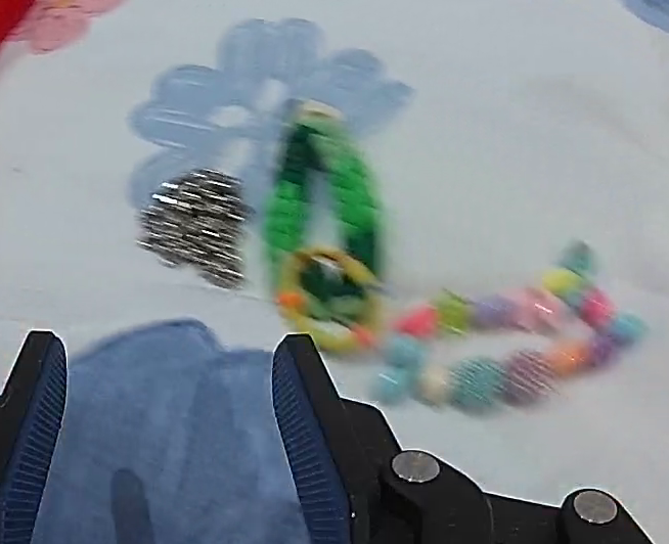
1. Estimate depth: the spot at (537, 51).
Maybe 22.9 centimetres.
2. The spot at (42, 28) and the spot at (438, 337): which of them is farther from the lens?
The spot at (42, 28) is farther.
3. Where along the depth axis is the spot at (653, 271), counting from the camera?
Roughly 17.8 centimetres.
